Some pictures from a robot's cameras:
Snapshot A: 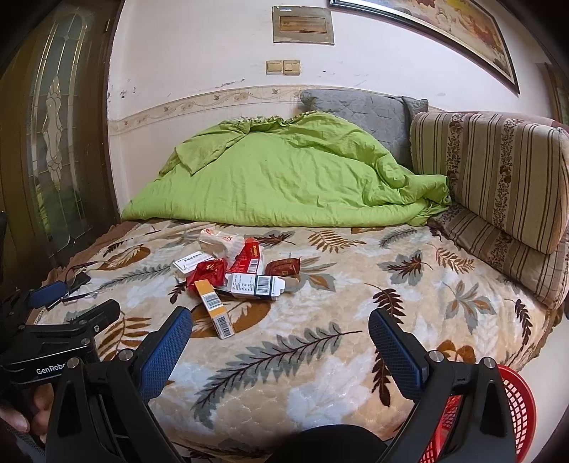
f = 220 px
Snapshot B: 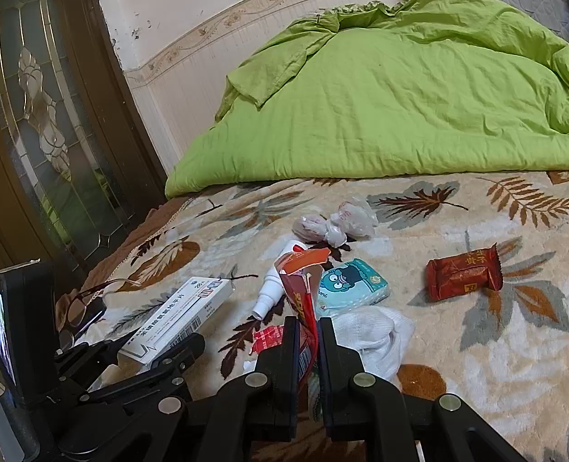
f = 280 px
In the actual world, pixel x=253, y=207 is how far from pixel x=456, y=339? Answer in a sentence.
It comes to 0.401 metres.
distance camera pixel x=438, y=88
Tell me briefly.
About 0.438 metres.
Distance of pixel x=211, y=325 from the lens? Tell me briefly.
Estimated at 0.275 metres.
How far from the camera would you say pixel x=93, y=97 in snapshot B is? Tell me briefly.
Around 0.811 metres.
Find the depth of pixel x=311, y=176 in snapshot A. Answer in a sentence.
Pixel x=311, y=176 in snapshot A sits about 0.766 metres away.
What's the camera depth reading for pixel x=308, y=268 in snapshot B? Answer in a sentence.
It's about 0.135 metres away.
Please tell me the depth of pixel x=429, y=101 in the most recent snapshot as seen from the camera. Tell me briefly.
0.445 metres from the camera.
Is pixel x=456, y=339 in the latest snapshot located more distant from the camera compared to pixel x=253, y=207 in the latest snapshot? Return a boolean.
False
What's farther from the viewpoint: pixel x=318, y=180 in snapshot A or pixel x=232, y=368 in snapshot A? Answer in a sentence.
Pixel x=318, y=180 in snapshot A is farther.
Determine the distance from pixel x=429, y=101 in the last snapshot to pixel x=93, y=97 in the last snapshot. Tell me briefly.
Best guess: 1.121 metres.
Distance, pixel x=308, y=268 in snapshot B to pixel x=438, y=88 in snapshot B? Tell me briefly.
approx 0.517 metres
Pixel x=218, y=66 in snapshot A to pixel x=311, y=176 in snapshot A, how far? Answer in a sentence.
My estimate is 0.813 metres.
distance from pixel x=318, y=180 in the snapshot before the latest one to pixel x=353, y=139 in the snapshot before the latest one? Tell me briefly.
Estimated: 0.253 metres.
